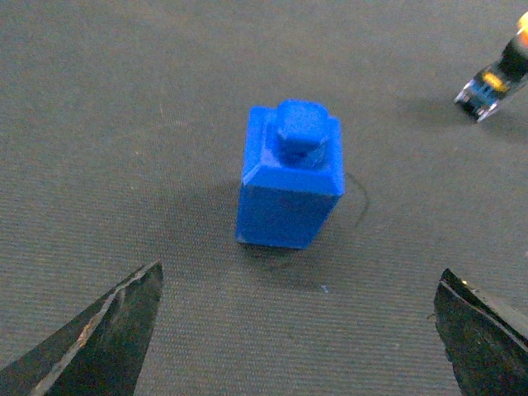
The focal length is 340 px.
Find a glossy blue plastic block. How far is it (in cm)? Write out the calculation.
Location: (292, 187)
Endpoints: (243, 168), (343, 179)
Span in pixels = sqrt((343 - 243)^2 + (179 - 168)^2) = 101 px
True span: about 4.6 cm
Distance = focal length * true span / span in pixels = 340 * 4.6 / 101 = 15.5 cm
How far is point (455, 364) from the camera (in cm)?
8.9
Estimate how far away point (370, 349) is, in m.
0.193
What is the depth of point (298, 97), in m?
0.291
